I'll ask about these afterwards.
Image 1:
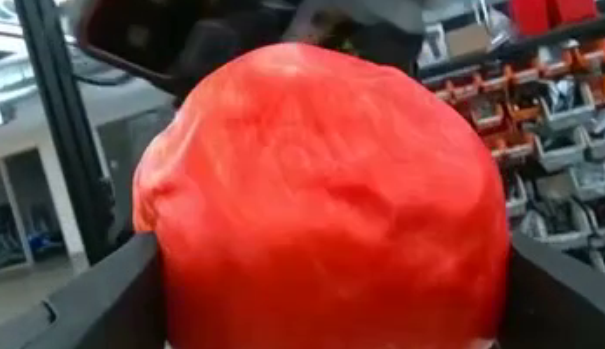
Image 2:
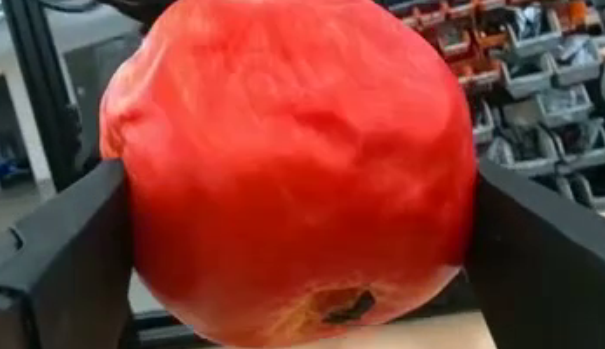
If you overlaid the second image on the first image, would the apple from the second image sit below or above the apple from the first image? above
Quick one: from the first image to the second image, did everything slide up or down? up
